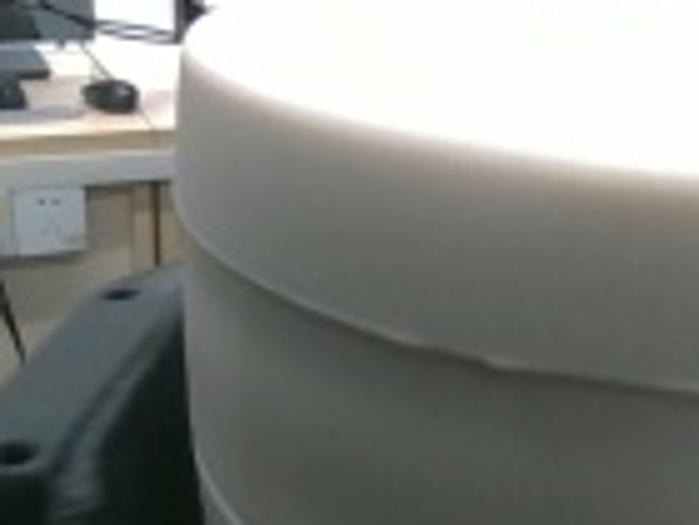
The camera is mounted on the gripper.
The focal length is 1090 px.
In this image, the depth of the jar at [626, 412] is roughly 0.06 m.
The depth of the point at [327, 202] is 0.06 m.
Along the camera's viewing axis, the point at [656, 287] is 0.05 m out.
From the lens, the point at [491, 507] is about 0.06 m away.
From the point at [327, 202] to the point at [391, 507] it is 0.02 m.
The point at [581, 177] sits 0.05 m from the camera.
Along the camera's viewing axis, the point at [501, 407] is 0.06 m out.
